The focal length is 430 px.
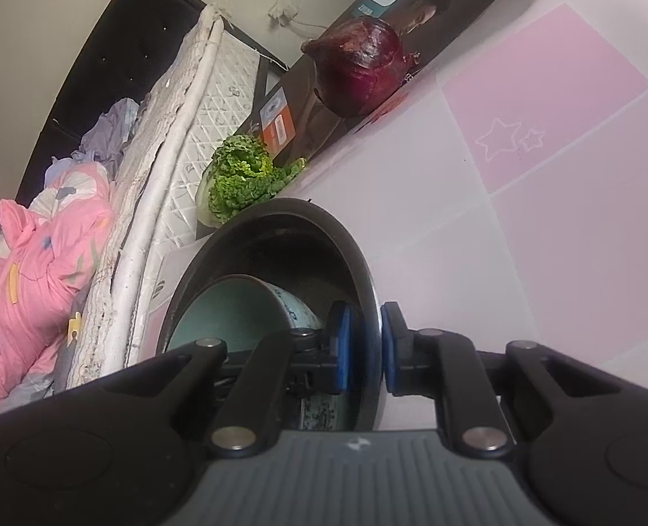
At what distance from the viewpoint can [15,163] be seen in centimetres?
185.6

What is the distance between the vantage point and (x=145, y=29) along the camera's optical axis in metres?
1.420

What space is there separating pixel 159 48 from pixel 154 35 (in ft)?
0.203

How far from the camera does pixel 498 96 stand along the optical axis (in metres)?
0.214

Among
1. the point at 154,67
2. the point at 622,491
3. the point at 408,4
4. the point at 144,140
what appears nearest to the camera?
the point at 622,491

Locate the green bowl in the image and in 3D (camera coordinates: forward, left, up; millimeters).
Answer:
(239, 316), at (189, 38, -24)

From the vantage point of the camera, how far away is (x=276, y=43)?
1.562 meters

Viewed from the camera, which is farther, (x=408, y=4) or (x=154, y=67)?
(x=154, y=67)

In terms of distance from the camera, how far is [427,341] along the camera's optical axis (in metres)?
0.102

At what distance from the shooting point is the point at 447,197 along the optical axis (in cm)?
21.7

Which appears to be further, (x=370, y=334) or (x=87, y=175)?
(x=87, y=175)

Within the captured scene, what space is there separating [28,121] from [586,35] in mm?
2295

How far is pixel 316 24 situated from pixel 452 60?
1.478 metres

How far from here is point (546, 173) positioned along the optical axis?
0.567ft

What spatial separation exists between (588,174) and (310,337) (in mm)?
137

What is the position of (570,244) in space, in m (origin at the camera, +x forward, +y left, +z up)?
(0.152, -0.099, 0.006)

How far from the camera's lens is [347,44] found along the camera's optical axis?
34.8cm

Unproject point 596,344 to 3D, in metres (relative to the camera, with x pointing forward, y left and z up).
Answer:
(0.130, -0.097, -0.032)
